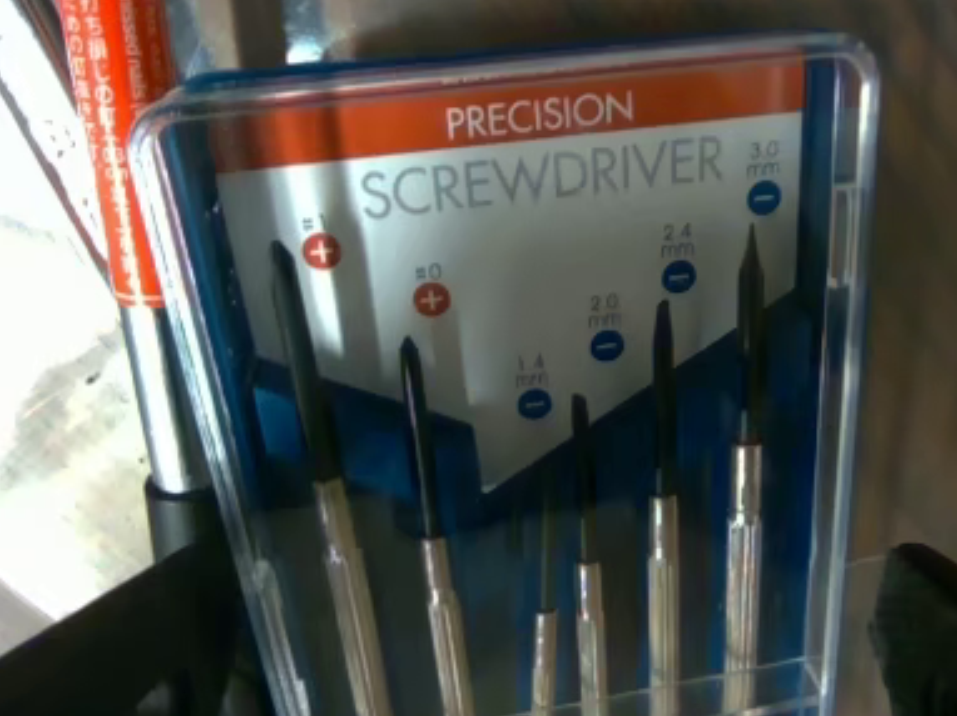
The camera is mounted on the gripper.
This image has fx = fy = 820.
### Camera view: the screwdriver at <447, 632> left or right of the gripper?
That's left.

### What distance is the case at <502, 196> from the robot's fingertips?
Distance is 4.9 cm.

